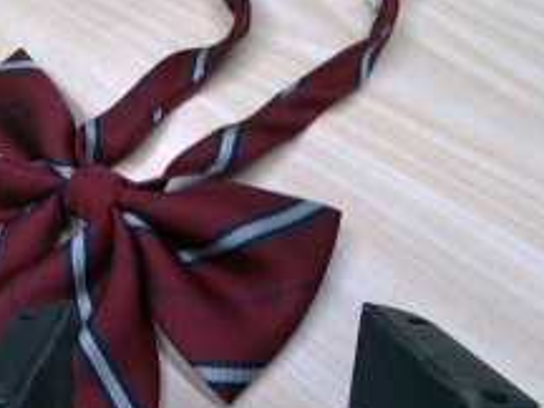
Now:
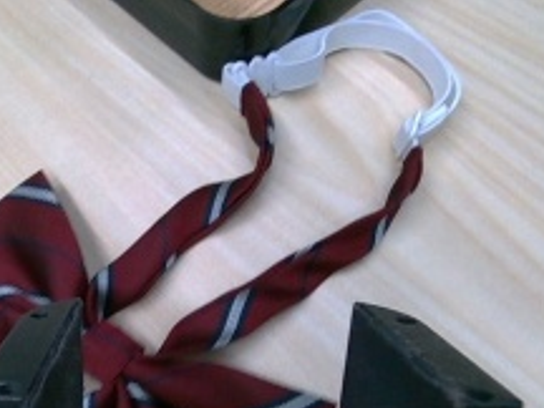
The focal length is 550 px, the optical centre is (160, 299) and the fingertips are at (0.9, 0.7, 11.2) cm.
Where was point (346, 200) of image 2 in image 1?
[326, 50]
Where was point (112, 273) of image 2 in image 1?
[98, 126]
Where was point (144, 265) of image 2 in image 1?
[130, 118]
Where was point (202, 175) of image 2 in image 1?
[179, 44]
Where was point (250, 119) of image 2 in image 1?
out of view
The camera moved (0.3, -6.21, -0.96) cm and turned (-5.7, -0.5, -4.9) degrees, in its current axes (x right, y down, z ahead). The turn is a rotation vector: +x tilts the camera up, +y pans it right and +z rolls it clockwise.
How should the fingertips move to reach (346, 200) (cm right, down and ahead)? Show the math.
Same point in image 1: (326, 50)
Lens distortion: small
Without the rotation = (326, 50) rotated by (5.7, 0.5, 4.9) degrees = (364, -4)
Disparity in y = -4 - 200 = -204 px
Pixels from centre = -4 - 299 = -303 px
Depth = (focal length × move down - pixels from centre × move ahead) / disparity = (550 × (-6.21) - (-303) × (-0.96)) / (-204) = (-3415.5 - 290.88) / (-204) = -3706.38 / (-204) = 18.2 cm
Right of the camera = (x - centre x) × depth / focal length = (346 - 160) × 18.2 / 550 = 6.2 cm
Down from the camera = (y - centre y) × depth / focal length = (200 - 299) × 18.2 / 550 = -3.3 cm
Offset = (right, down, depth) - fingertips = (6.2, -3.3, 18.2) - (0.9, 0.7, 11.2) = (5.3, -4.0, 7.0) cm
Between the fingers? no
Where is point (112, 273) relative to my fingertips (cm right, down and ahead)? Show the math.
Same point in image 1: (98, 126)
Lens distortion: small
Without the rotation = (98, 126) rotated by (5.7, 0.5, 4.9) degrees = (119, 59)
Disparity in y = 59 - 273 = -214 px
Pixels from centre = 59 - 299 = -240 px
Depth = (focal length × move down - pixels from centre × move ahead) / disparity = (550 × (-6.21) - (-240) × (-0.96)) / (-214) = (-3415.5 - 230.4) / (-214) = -3645.9 / (-214) = 17.0 cm
Right of the camera = (x - centre x) × depth / focal length = (112 - 160) × 17.0 / 550 = -1.5 cm
Down from the camera = (y - centre y) × depth / focal length = (273 - 299) × 17.0 / 550 = -0.8 cm
Offset = (right, down, depth) - fingertips = (-1.5, -0.8, 17.0) - (0.9, 0.7, 11.2) = (-2.4, -1.5, 5.8) cm
Between the fingers? no
